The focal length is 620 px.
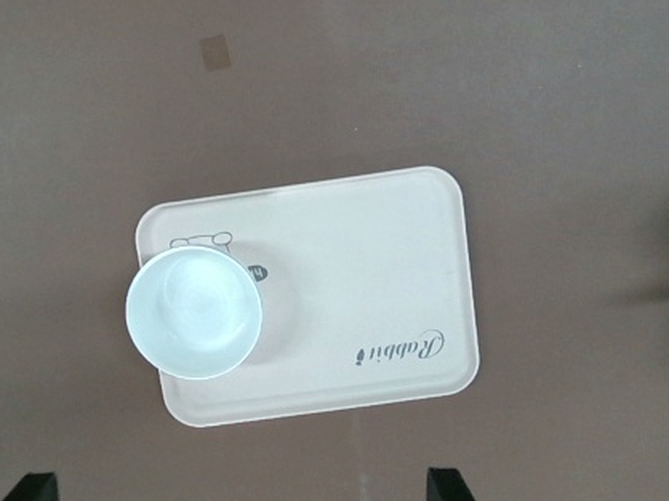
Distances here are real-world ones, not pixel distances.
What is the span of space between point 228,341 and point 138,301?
89 millimetres

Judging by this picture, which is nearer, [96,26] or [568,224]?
[96,26]

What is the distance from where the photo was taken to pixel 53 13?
0.542 m

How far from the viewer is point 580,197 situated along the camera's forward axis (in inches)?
23.35

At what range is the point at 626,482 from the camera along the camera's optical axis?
0.634 meters

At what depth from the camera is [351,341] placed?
1.964 feet

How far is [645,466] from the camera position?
0.633 meters

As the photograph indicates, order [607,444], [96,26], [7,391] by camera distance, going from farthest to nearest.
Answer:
[607,444], [7,391], [96,26]

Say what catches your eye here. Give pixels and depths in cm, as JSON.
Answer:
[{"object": "cream tray", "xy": [394, 271], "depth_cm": 59.1}, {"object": "white bowl", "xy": [192, 314], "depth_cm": 57.3}]

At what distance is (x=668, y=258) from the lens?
1.987ft

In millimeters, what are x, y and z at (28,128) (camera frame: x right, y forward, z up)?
(-286, 555, 113)

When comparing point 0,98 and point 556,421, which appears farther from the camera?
point 556,421

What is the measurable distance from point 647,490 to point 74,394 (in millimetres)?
575

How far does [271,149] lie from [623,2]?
341 mm

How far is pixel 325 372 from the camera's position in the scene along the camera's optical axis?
60.1 cm

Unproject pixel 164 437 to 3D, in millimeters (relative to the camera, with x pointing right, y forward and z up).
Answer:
(-169, 604, -186)

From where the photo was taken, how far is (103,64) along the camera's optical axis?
55.1 centimetres

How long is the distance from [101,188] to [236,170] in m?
0.128
